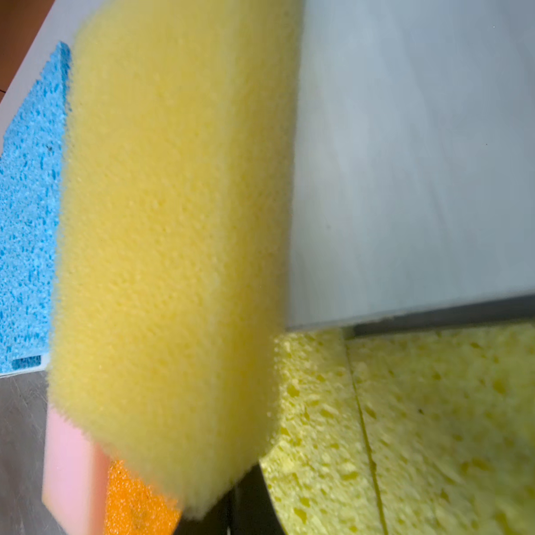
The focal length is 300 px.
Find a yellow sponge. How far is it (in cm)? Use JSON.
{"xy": [516, 418], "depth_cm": 8.2}
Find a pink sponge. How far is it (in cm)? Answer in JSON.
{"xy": [76, 467], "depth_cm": 20.1}
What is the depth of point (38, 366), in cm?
15.4
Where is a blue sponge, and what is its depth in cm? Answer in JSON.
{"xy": [17, 201], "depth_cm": 15.4}
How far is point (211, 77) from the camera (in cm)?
7.0
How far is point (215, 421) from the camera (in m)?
0.071
